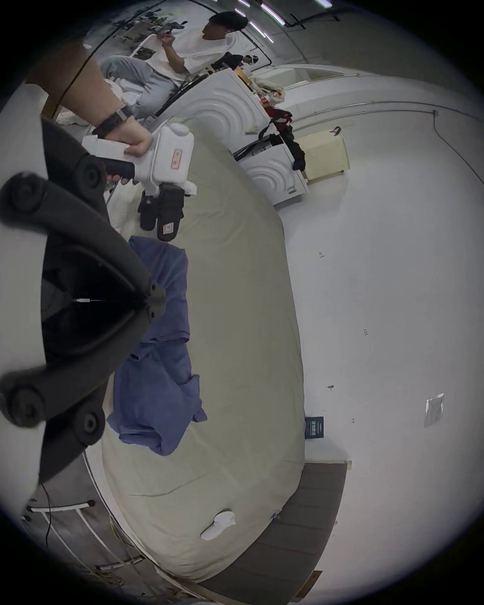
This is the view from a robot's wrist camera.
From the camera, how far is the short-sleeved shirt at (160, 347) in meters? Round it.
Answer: 0.30 m
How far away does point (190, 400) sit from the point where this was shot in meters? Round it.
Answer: 0.28 m
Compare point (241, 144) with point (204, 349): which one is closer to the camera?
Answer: Point (204, 349)
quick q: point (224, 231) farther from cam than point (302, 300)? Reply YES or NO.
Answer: NO
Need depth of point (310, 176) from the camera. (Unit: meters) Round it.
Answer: 1.35 m
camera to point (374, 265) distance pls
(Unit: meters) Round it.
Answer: 1.07 m
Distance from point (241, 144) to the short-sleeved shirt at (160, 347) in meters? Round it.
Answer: 1.30 m
